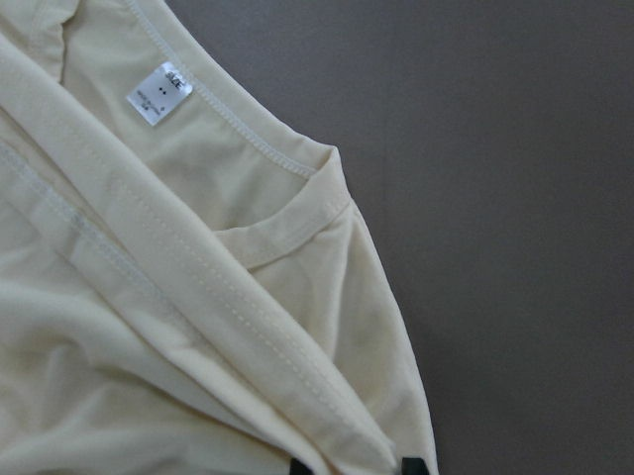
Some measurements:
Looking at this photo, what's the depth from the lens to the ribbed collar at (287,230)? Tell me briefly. Looks like 18.8 centimetres.
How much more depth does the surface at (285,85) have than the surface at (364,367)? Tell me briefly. By about 3.1 centimetres.
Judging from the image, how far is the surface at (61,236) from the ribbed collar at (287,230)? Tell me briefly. Roughly 9.6 centimetres.
